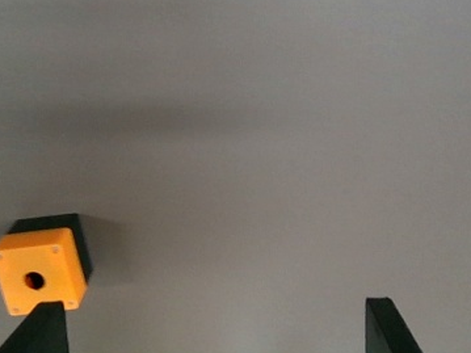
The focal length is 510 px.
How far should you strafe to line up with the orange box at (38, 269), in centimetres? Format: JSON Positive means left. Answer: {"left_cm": 19.5}
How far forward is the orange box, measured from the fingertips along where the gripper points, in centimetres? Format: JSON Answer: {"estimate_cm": 32.6}
